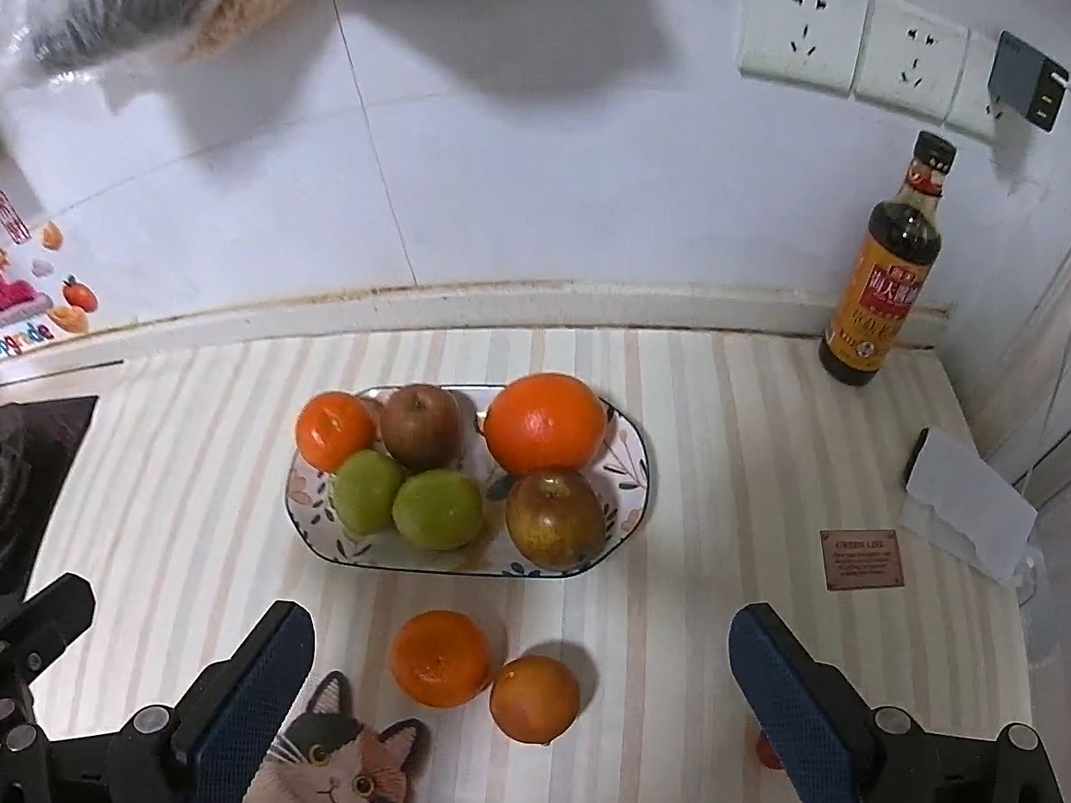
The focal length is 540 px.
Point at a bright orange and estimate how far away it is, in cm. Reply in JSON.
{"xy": [545, 422], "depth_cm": 34.4}
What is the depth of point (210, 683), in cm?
7.6
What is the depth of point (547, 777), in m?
0.295
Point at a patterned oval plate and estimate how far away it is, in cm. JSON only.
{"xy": [616, 473], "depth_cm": 38.6}
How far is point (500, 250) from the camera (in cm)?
43.2
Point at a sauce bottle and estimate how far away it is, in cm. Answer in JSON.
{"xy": [899, 252], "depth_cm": 29.9}
